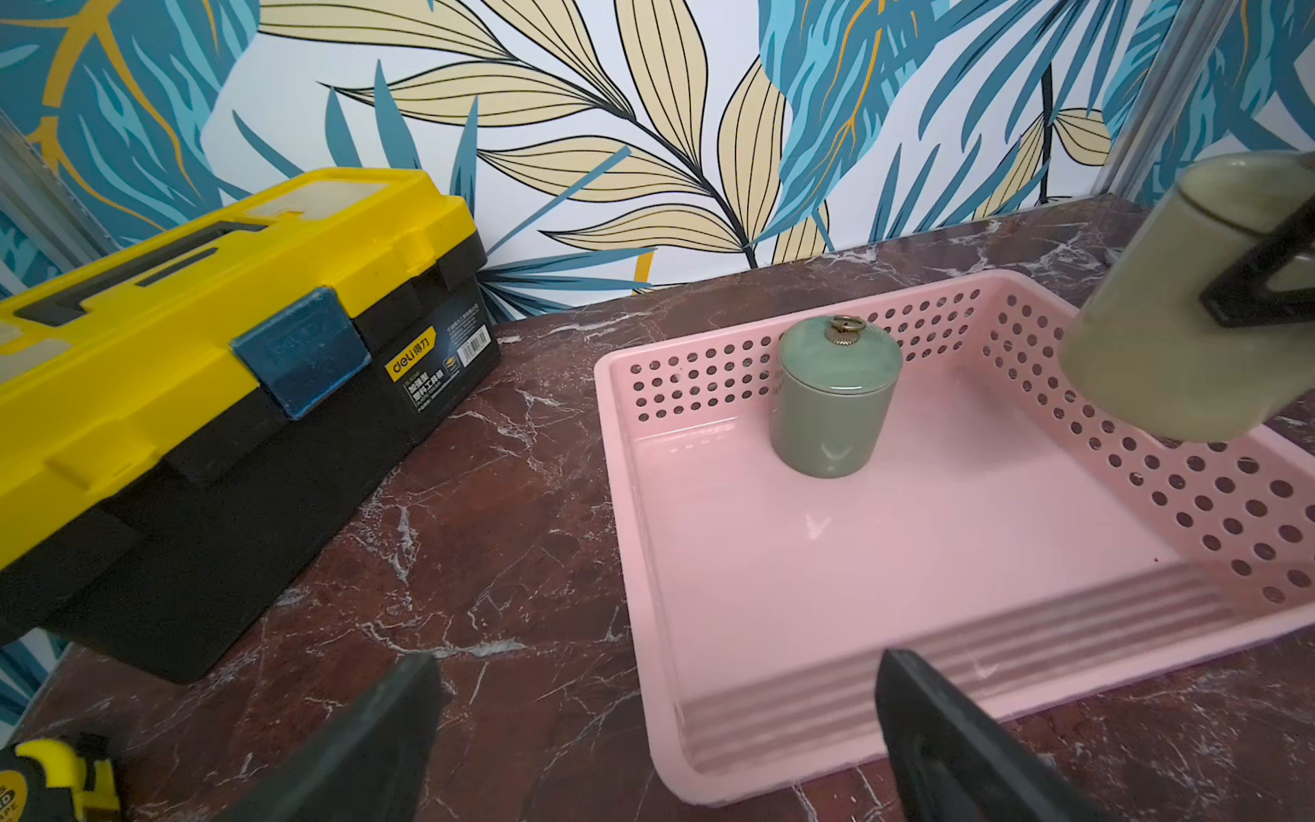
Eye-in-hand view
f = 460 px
Can I get the width of the yellow-green canister?

About 72 mm

camera to the pink basket distance pls

About 285 mm

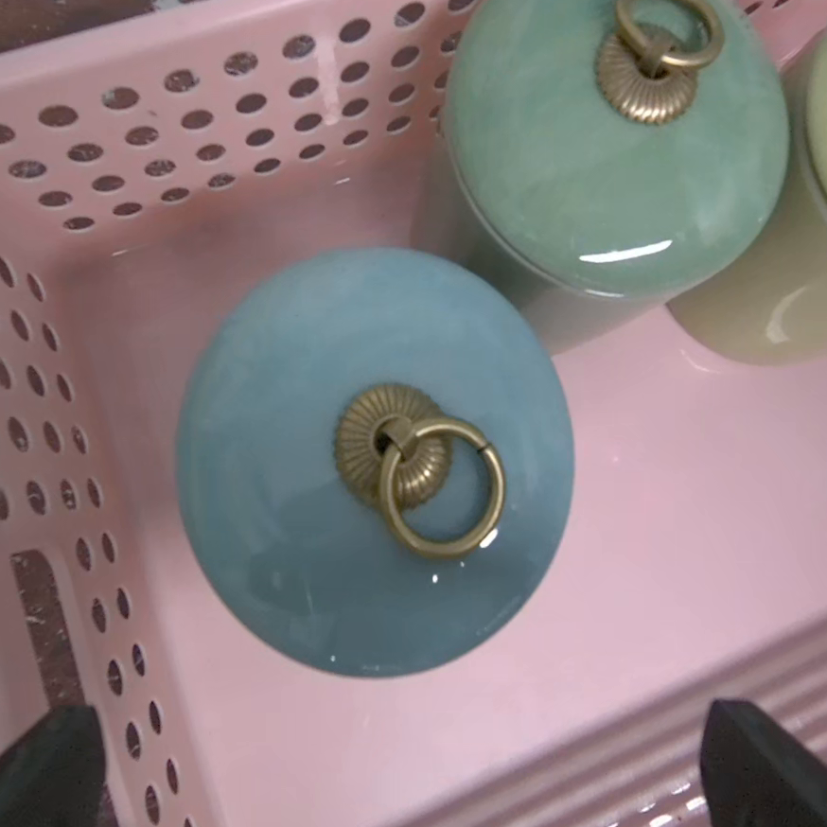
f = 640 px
Can I get the width of the blue tea canister located at (374, 440)?

About 78 mm

camera to the blue tea canister located at (374, 440) distance pls

About 115 mm

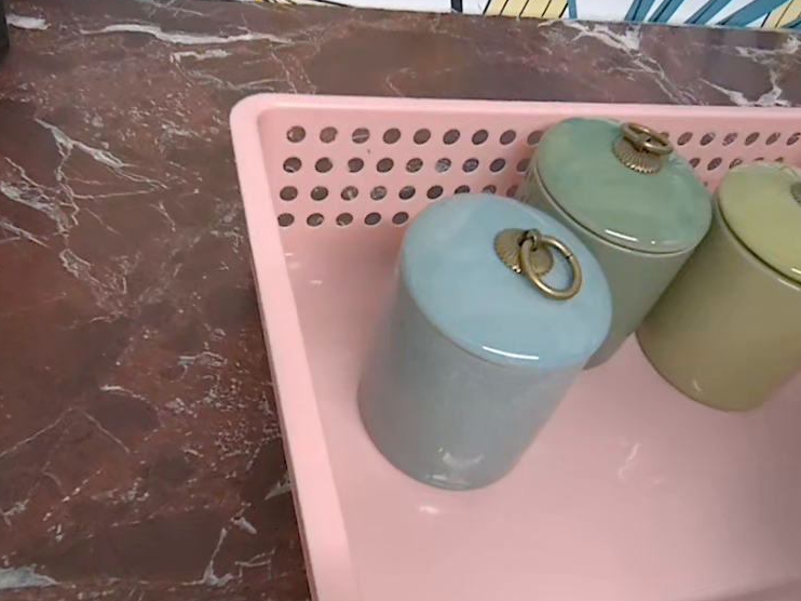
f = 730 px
camera to the pink basket distance pls

About 309 mm

